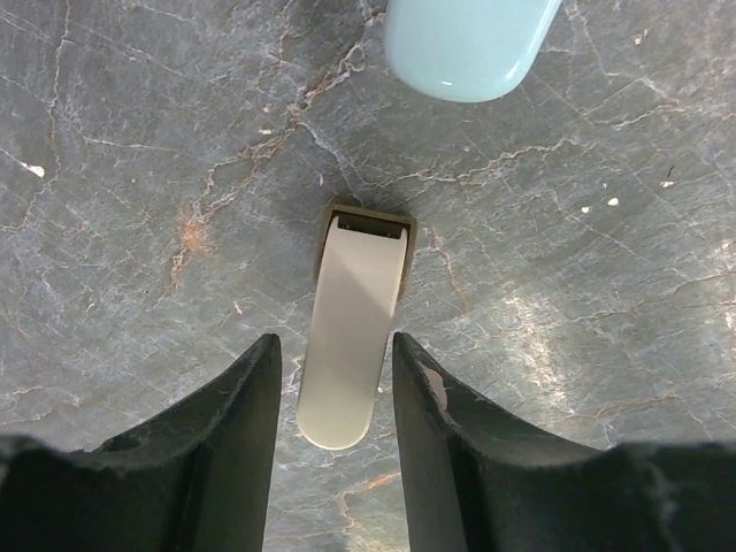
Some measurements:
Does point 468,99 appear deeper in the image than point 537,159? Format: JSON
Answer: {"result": false}
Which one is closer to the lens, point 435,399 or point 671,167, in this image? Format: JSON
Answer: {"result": "point 435,399"}
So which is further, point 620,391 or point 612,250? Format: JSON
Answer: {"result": "point 620,391"}
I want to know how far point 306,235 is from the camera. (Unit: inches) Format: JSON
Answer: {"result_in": 6.6}
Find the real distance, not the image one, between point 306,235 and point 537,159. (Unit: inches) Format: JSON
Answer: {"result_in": 3.0}
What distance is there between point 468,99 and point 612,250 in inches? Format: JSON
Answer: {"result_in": 3.4}
